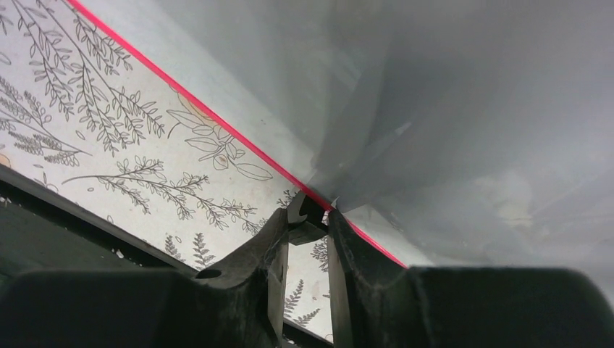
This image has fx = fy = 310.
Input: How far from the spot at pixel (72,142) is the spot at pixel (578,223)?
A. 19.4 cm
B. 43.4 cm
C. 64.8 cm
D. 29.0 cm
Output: D
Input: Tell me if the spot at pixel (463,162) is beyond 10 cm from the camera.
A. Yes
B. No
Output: A
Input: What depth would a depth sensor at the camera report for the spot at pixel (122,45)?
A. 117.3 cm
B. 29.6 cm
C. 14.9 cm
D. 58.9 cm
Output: C
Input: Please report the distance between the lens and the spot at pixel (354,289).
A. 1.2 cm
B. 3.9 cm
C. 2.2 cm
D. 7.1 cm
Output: D
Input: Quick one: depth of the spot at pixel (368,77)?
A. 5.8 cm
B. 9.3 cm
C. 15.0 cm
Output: C
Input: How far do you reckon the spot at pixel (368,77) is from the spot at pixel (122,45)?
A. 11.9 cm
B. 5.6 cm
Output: A
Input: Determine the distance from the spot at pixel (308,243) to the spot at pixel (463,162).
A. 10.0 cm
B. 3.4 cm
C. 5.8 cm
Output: A
